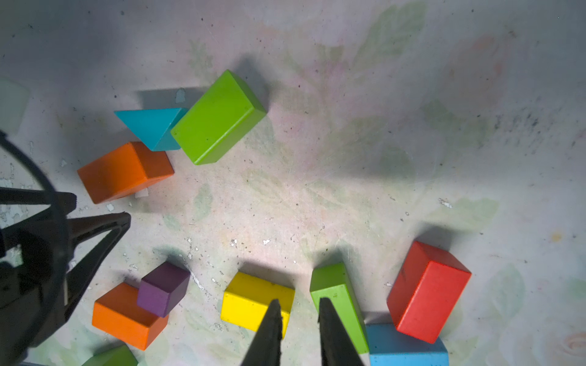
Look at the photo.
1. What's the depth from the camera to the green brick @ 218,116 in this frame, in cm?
14.1 cm
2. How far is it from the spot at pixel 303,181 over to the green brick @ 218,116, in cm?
7.9 cm
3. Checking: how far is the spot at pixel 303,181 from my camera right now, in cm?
17.3 cm
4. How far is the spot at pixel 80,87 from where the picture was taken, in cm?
18.6 cm
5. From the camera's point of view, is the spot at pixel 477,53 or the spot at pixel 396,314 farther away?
the spot at pixel 396,314
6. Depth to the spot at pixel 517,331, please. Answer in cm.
17.2 cm
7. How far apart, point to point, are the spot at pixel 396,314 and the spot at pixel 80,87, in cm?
32.7 cm
